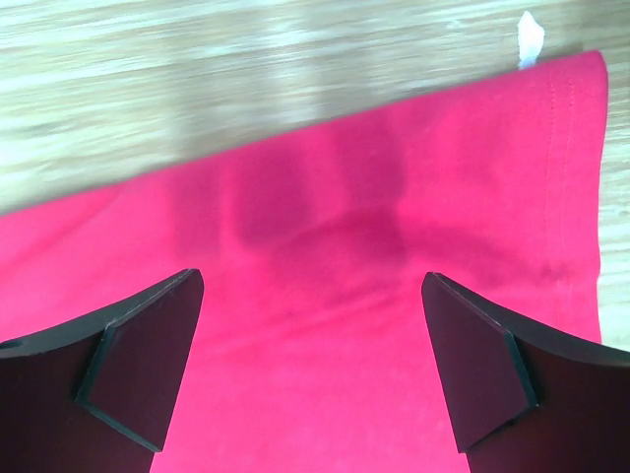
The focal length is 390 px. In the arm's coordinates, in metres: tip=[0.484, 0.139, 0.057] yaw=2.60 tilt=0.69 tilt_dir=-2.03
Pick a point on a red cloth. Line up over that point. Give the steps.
Red cloth: at (313, 229)
Spot straight below the gripper: (315, 256)
Error right in the picture ≈ -0.002 m
Error up in the picture ≈ 0.014 m
Picture right, in the arm's axes = (cos(yaw), sin(yaw)) = (cos(2.60), sin(2.60)) = (-0.857, 0.516)
Picture up, in the arm's axes = (-sin(yaw), cos(yaw)) = (-0.516, -0.857)
Move = error right × picture right + error up × picture up = -0.002 × (-0.857, 0.516) + 0.014 × (-0.516, -0.857) = (-0.006, -0.013) m
Goal = tip + move = (0.484, 0.139) + (-0.006, -0.013) = (0.478, 0.126) m
Length of the move = √((-0.006)² + (-0.013)²) = 0.014 m
Lined up before the move (within 0.02 m)? 0.014 < 0.02, so yes
